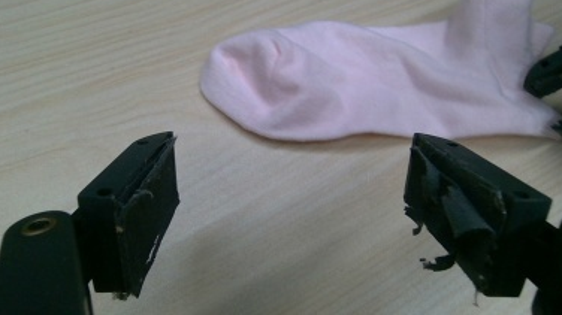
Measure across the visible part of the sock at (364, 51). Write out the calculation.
Physical span ≈ 17.7 cm
Edge pixels: (210, 57), (546, 45)
Span in the image = √((546 - 210)² + (57 - 45)²) = 336 px
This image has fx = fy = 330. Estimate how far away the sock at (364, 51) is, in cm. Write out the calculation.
Depth = focal length · physical span / span in the image = 330 · 17.7 / 336 = 17.4 cm
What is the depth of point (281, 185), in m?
0.13
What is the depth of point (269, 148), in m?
0.14
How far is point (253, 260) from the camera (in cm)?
11.9
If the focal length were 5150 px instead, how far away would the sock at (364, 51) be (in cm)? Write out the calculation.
Depth = focal length · physical span / span in the image = 5150 · 17.7 / 336 = 271.3 cm
